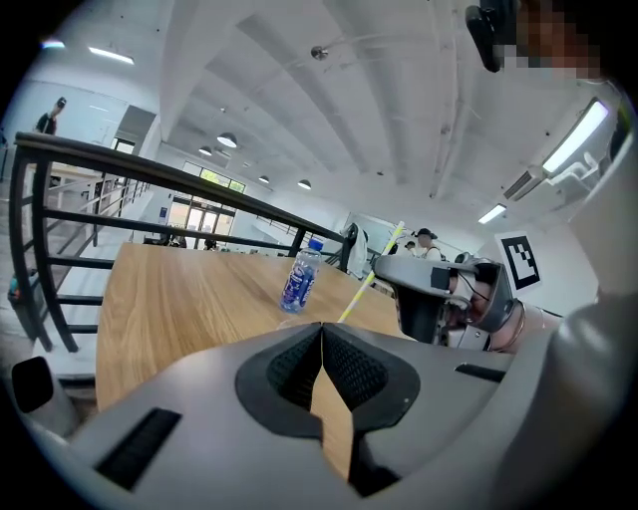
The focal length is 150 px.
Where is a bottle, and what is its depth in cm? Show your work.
Position in the image: (304, 270)
Endpoints: (289, 312), (315, 239)
Span in the image = √((315 − 289)² + (312 − 239)²) = 77 px
Actual span ≈ 21.4 cm
Depth = focal length × actual span / span in the image = 150 × 21.4 / 77 = 41.7 cm
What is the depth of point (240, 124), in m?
3.655
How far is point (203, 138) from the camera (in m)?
4.064
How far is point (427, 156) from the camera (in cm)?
289.0
